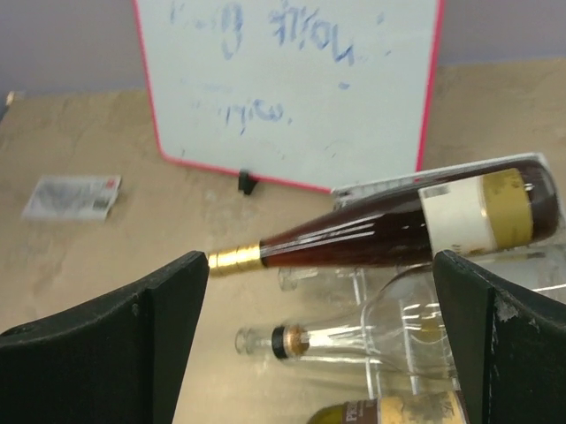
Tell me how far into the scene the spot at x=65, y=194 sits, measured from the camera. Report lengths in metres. Its depth is about 0.704 metres.
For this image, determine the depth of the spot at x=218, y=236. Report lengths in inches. It's 22.6 inches away.
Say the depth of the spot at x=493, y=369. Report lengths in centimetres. I'd estimate 9.3 centimetres.
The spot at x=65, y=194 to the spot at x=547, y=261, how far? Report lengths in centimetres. Best guess: 72.4 centimetres.
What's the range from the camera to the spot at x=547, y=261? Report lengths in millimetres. Around 273 millimetres.
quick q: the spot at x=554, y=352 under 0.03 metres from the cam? no
